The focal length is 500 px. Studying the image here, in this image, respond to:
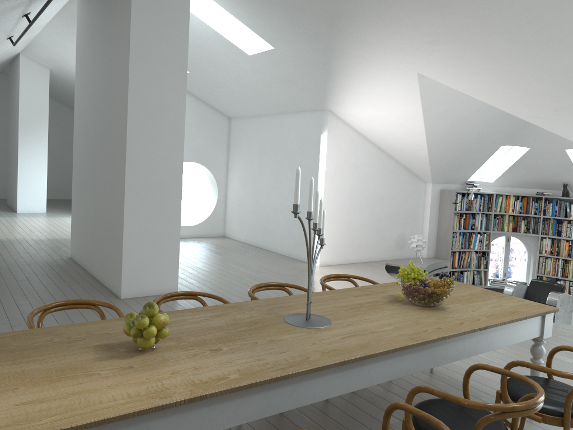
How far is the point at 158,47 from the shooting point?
5.77 metres

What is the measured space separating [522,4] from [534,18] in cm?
20

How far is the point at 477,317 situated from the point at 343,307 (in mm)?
819

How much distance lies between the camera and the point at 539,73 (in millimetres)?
5033

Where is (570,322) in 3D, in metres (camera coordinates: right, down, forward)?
(4.51, 1.95, 7.88)

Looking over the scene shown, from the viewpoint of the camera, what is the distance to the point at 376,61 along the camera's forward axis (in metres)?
6.10

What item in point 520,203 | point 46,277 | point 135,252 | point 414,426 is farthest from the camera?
point 520,203

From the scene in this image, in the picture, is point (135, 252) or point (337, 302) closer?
point (337, 302)

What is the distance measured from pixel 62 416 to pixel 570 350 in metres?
2.73

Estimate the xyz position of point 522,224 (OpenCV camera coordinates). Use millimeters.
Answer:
(4709, 493, 9903)

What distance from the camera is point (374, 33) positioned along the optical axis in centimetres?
553

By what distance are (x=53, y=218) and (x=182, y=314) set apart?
36.2 feet

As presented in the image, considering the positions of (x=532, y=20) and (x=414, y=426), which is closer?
(x=414, y=426)

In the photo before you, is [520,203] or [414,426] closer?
[414,426]

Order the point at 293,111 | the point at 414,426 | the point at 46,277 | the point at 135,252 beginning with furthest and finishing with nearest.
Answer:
the point at 293,111 → the point at 46,277 → the point at 135,252 → the point at 414,426

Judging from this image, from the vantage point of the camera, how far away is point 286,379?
2.08 m

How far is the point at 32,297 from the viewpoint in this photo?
566 cm

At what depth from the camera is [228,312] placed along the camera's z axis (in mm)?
2881

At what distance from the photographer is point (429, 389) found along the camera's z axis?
2248 mm

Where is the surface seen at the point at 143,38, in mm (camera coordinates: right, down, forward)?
(-1633, -1840, 5665)

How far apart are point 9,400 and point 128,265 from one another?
4175mm

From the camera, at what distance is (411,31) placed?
5.22 metres

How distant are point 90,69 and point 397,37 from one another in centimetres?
425
